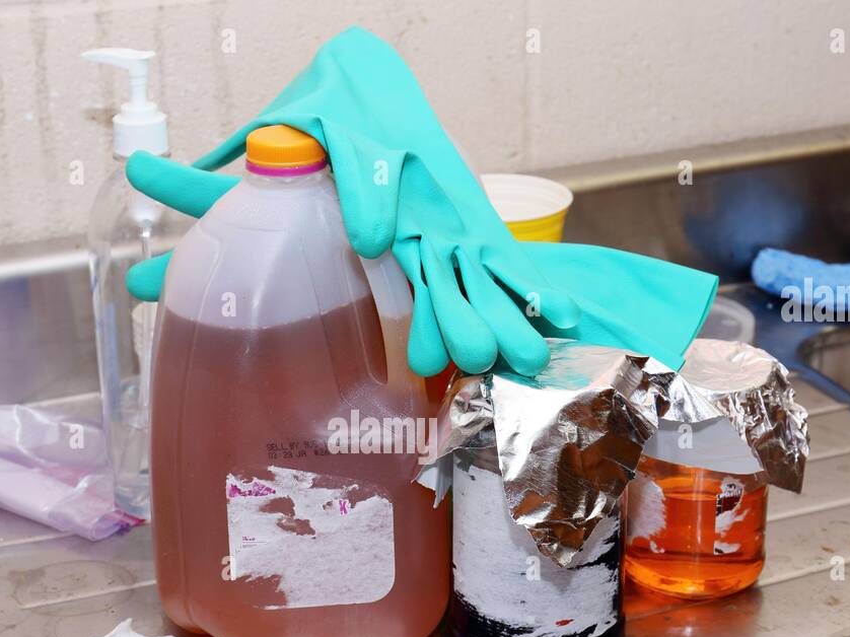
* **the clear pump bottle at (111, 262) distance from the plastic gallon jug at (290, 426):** 0.29 m
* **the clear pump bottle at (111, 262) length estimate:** 0.27 m
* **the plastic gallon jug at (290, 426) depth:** 1.09 m
